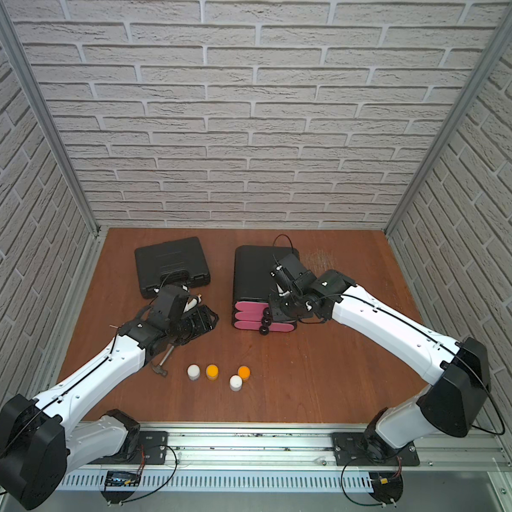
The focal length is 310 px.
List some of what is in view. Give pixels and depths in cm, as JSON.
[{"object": "orange paint can", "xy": [243, 371], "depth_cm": 85.6}, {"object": "black plastic tool case", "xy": [186, 257], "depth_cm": 107.6}, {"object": "yellow paint can", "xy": [212, 372], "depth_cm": 84.5}, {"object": "right small connector board", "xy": [387, 486], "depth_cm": 72.5}]
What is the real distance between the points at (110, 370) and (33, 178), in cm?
66.1
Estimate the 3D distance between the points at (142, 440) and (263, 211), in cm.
85.1
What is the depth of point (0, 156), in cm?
74.5
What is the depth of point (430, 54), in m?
0.794
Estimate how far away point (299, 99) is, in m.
0.881
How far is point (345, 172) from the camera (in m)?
1.074
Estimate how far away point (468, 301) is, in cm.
86.0
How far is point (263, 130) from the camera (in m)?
0.954
